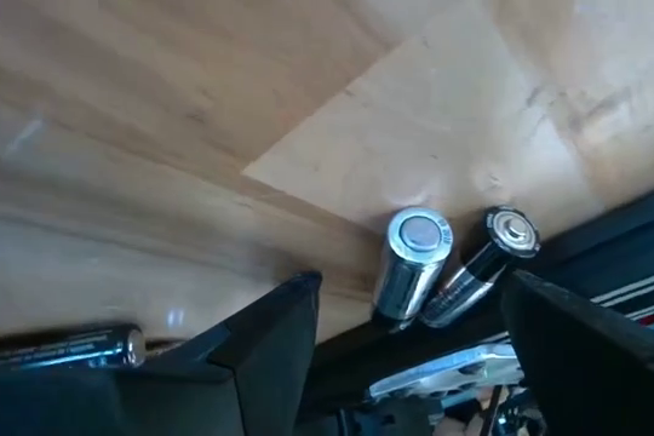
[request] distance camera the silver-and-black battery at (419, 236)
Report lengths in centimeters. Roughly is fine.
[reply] 9 centimeters
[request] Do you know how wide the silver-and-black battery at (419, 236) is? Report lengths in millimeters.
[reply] 14 millimeters
